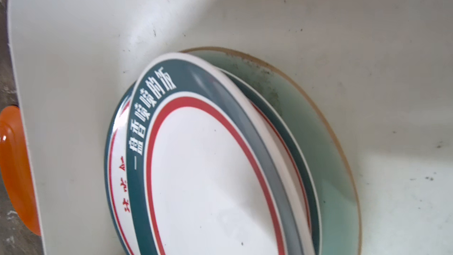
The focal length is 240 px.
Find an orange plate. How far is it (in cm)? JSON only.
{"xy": [13, 155], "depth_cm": 31.8}
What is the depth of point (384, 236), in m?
0.131
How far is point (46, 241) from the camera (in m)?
0.176
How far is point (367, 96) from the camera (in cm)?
12.3
